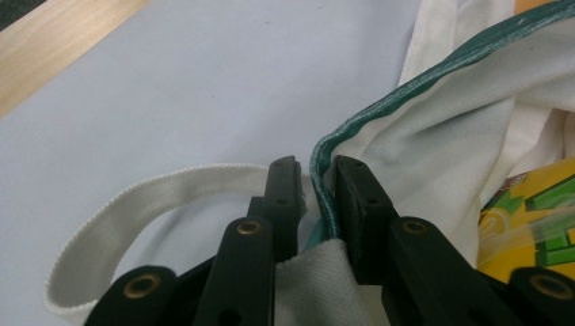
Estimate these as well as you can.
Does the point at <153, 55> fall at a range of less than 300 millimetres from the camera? yes
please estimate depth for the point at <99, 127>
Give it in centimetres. 16.0 centimetres
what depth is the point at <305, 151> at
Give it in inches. 6.3 inches
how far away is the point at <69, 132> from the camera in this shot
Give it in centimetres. 15.8 centimetres
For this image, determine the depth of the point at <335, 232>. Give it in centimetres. 9.2 centimetres
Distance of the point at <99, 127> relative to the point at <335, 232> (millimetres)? 142 millimetres
